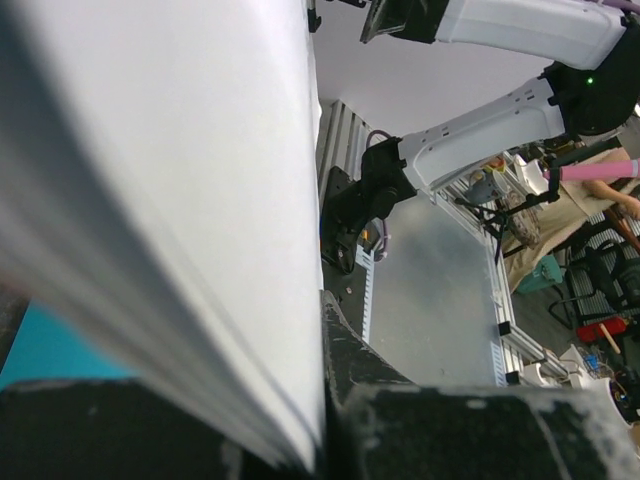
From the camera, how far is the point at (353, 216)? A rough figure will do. Approx. 65cm
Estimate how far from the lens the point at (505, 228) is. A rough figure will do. Approx. 117cm
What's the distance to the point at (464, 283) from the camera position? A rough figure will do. Approx. 90cm
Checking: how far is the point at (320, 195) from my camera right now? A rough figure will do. Approx. 70cm
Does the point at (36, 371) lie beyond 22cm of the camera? Yep
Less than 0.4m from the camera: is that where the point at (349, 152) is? Nope
